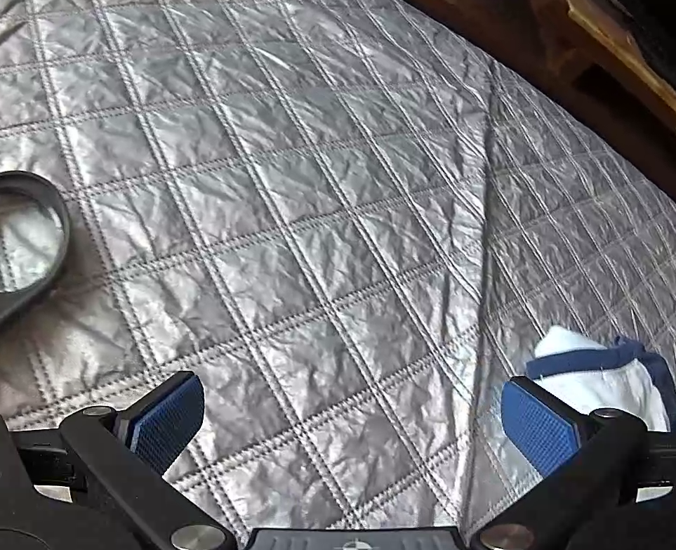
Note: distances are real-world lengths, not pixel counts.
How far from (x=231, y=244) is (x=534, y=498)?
8.99 inches

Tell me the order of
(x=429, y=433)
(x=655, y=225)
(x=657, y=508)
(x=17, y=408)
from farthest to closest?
(x=655, y=225) > (x=429, y=433) > (x=17, y=408) > (x=657, y=508)

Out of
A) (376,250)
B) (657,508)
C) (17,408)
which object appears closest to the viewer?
(657,508)

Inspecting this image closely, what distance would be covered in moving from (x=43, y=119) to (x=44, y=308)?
113mm

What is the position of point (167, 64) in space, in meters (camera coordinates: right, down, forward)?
(-0.112, -0.136, 0.310)

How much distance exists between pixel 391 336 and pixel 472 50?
358 mm

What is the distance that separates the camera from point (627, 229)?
499 millimetres

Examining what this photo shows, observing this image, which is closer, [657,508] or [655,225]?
[657,508]

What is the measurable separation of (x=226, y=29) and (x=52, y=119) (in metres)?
0.156

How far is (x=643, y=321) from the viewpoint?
43.6cm

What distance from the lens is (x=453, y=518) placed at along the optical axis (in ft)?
0.835

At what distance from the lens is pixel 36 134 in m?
0.245

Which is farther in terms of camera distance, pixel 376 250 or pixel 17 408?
pixel 376 250

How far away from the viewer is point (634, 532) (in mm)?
56

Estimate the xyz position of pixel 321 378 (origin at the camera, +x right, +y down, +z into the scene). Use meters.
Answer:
(-0.008, 0.052, 0.261)

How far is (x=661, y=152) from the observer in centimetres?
102.1

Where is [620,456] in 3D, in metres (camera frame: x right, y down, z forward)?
(0.048, 0.032, 0.077)

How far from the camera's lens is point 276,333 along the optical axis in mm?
264

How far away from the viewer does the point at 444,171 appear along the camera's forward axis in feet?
1.278

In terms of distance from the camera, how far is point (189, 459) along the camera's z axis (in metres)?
0.214

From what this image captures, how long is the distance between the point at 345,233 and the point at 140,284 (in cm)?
12.7

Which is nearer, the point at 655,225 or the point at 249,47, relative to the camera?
the point at 249,47

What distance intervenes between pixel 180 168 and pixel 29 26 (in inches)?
6.05
